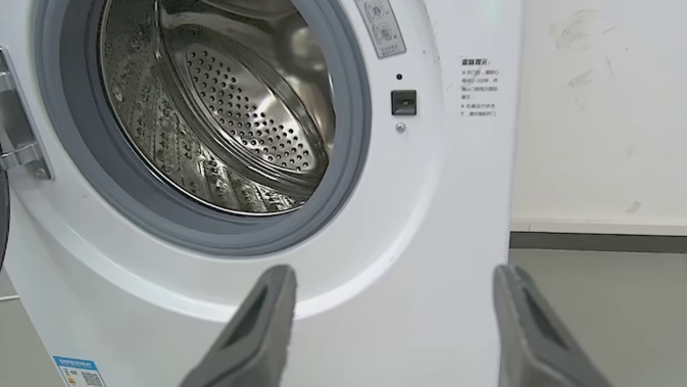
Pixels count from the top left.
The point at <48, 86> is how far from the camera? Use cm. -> 54.2cm.
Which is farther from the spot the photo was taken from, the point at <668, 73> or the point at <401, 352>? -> It's the point at <668, 73>.
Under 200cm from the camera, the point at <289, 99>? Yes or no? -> yes
